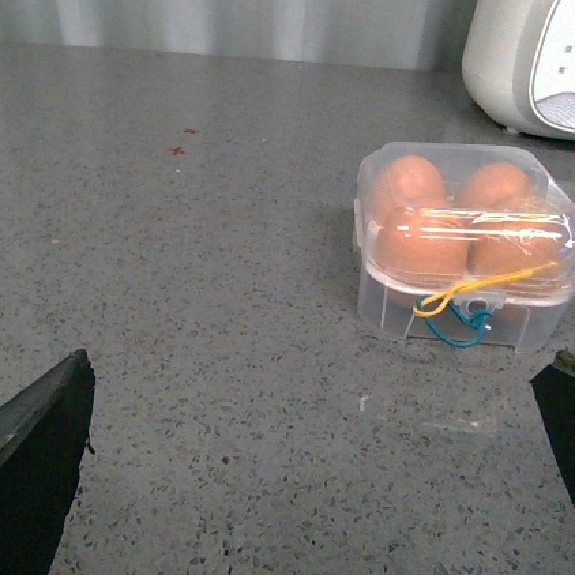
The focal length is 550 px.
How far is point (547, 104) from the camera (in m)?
0.454
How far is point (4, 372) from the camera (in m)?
0.226
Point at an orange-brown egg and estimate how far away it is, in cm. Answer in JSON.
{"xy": [420, 248], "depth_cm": 23.3}
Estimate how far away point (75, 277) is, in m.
0.285
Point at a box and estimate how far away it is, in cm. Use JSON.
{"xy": [474, 244], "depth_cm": 23.3}
